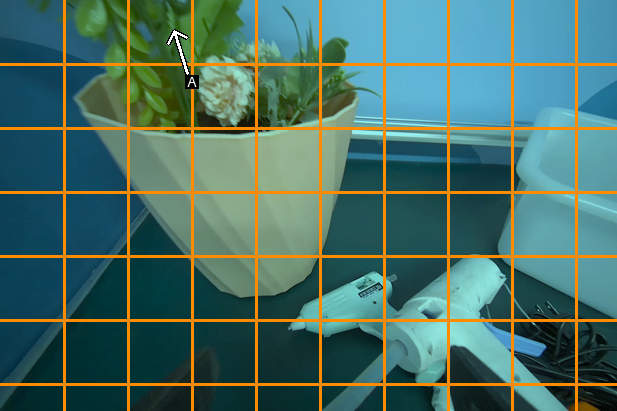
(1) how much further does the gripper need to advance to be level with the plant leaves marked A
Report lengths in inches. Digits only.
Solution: 4.2
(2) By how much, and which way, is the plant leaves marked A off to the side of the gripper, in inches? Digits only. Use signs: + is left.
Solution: 3.7
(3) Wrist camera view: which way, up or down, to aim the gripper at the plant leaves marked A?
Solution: up
